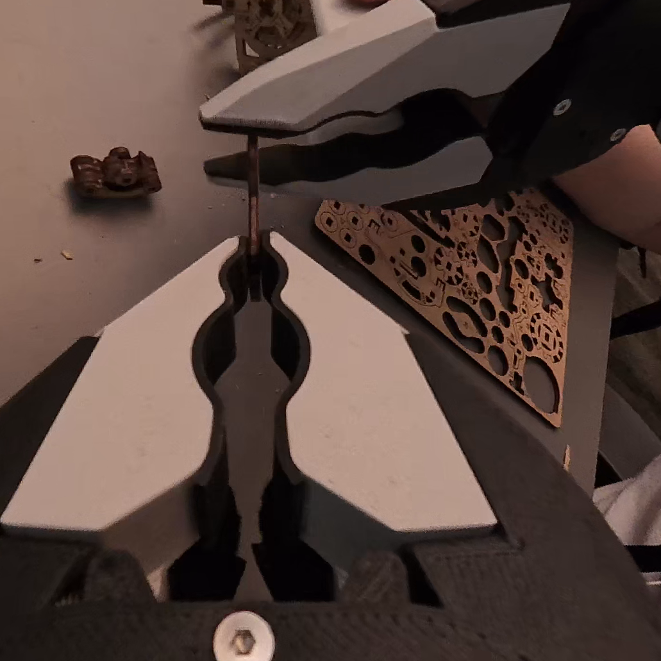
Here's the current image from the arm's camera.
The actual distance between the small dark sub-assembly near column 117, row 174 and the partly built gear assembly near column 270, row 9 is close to 11 cm.
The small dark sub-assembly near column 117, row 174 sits 17 cm from the camera.
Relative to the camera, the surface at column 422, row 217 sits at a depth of 29 cm.
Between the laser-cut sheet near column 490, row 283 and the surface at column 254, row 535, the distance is 20 cm.
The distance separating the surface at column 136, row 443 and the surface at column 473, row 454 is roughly 5 cm.
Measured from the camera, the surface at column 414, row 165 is 17 cm away.
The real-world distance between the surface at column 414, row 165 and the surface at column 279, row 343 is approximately 9 cm.
